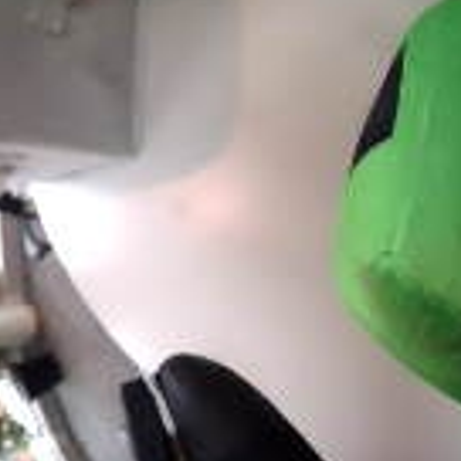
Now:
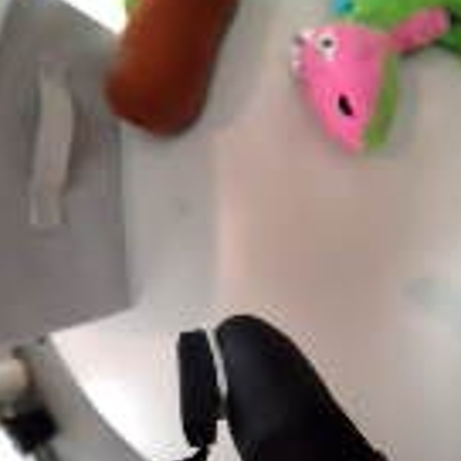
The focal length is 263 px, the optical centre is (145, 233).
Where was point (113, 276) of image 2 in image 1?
[123, 112]
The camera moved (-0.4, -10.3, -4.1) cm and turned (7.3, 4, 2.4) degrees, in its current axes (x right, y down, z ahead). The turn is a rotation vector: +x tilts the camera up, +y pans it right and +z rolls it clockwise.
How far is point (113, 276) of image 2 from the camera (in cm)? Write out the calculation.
Same point in image 1: (123, 112)
Lens distortion: too large to triangulate
Estimated depth ≈ 23.2 cm
